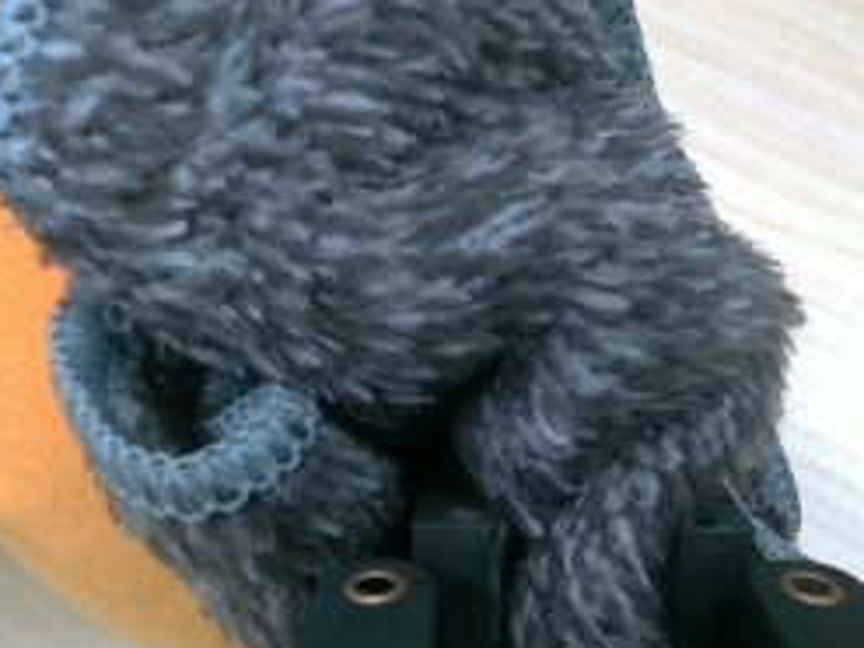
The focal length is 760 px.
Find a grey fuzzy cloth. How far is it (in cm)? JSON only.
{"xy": [358, 197], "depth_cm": 7.2}
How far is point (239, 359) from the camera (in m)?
0.076
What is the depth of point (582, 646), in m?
0.077
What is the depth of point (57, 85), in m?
0.068
